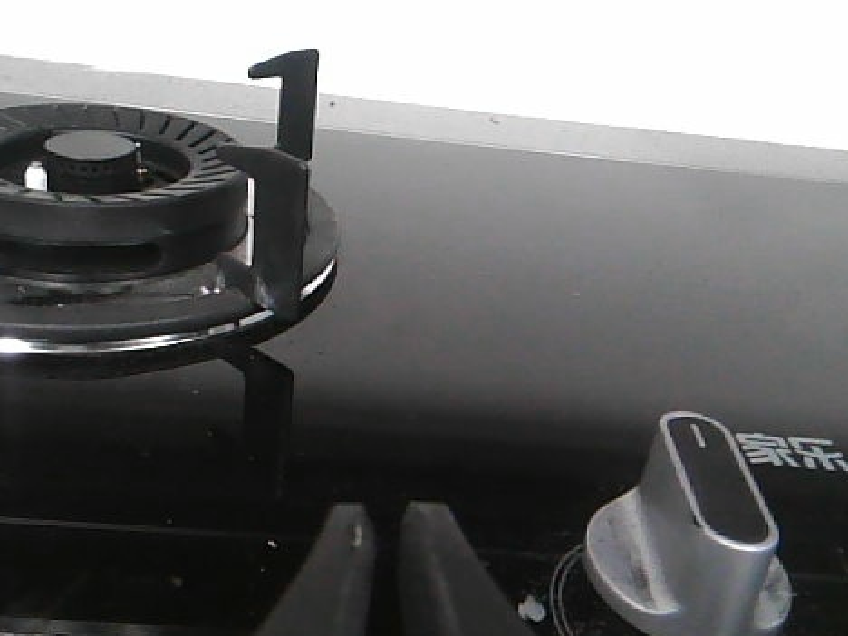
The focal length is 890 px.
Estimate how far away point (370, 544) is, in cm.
10.3
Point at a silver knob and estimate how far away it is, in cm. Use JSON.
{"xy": [678, 551], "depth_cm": 17.5}
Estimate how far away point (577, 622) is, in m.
0.190
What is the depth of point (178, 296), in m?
0.282
